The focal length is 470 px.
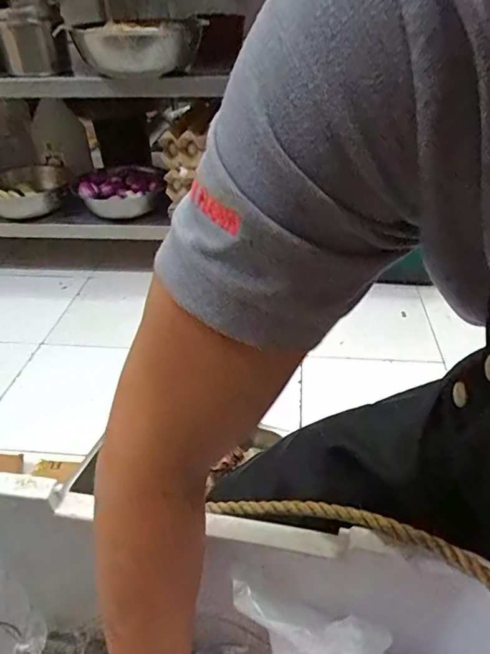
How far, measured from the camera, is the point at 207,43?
0.997 meters

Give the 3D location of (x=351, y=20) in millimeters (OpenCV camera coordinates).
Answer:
(34, -96, 146)

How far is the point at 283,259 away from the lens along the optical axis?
18.6cm

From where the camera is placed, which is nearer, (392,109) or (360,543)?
(392,109)

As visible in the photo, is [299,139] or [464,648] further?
[464,648]

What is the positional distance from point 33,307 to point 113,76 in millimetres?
579

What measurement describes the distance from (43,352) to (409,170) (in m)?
1.011

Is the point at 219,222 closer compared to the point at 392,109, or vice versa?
the point at 392,109

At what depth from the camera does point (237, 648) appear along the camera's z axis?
475 millimetres

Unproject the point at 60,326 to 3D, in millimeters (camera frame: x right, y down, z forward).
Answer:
(-441, -1, 1112)

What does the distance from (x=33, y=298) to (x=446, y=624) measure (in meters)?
1.151

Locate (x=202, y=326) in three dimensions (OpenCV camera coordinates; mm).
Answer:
(-19, 0, 213)

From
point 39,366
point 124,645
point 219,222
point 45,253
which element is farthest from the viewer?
point 45,253

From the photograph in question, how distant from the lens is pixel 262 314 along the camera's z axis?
0.202m

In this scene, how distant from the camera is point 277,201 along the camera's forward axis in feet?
0.568

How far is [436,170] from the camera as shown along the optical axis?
0.537 feet

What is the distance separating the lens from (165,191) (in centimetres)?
117.3

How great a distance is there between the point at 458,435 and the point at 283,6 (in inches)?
14.42

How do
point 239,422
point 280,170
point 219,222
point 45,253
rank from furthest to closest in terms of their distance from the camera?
1. point 45,253
2. point 239,422
3. point 219,222
4. point 280,170

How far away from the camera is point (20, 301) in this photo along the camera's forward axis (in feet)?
3.929

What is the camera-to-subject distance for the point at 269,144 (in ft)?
0.546

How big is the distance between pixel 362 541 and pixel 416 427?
0.137m

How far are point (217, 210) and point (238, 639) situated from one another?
461mm
